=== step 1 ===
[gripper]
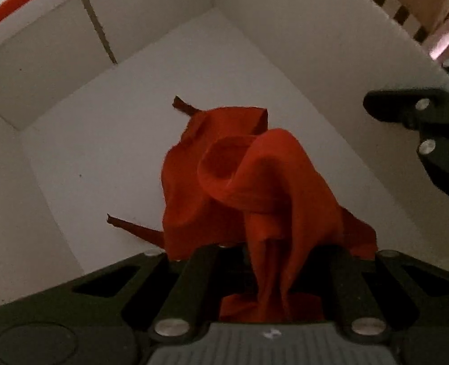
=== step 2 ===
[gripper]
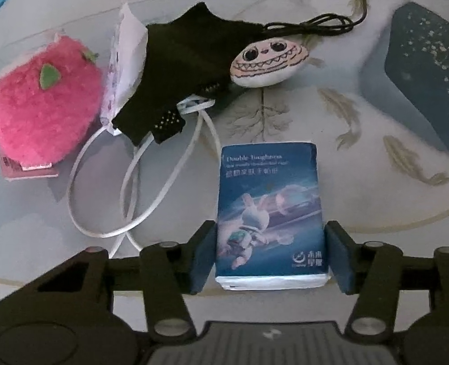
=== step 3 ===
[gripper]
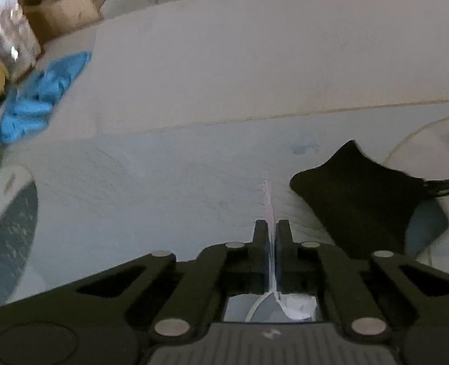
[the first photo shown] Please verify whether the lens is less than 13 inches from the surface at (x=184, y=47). yes
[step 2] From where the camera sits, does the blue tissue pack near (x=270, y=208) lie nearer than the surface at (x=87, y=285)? no
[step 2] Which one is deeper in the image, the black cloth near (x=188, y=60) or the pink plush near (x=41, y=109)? black cloth
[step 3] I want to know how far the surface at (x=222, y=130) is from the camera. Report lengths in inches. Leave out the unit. 13.2
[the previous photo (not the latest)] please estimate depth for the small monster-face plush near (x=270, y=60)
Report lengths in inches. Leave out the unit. 7.7
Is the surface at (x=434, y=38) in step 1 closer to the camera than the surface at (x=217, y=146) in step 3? no
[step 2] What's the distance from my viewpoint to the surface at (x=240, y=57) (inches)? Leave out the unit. 8.3
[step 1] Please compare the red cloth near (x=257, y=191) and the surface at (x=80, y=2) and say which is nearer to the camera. red cloth near (x=257, y=191)
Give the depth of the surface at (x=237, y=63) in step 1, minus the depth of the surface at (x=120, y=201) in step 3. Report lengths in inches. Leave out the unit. -3.0
